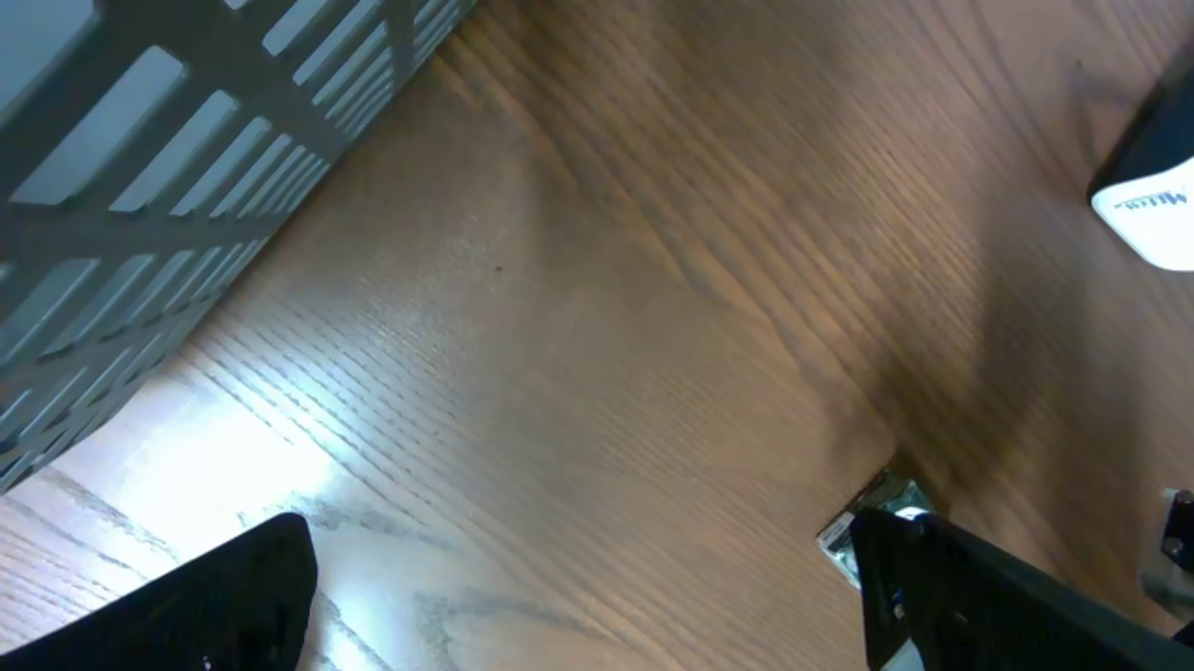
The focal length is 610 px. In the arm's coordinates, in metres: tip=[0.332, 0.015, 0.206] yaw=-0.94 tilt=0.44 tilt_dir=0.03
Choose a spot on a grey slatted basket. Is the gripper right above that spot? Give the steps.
Grey slatted basket: at (189, 105)
Going straight down, the gripper lands at: (489, 362)
Gap right in the picture ≈ -0.067 m
Gap up in the picture ≈ 0.074 m
Picture right, in the arm's axes = (cos(yaw), sin(yaw)) = (cos(-0.94), sin(-0.94)) = (0.590, -0.808)
Picture up, in the arm's axes = (-sin(yaw), cos(yaw)) = (0.808, 0.590)
Move = gap right · picture right + gap up · picture up = -0.067 · (0.590, -0.808) + 0.074 · (0.808, 0.590) = (0.020, 0.098) m
Target = tip + move = (0.332, 0.015) + (0.020, 0.098) = (0.352, 0.113) m
Distance to move = √(0.020² + 0.098²) = 0.100 m
Lined up (within 0.02 m)? 0.100 ≥ 0.02, so no
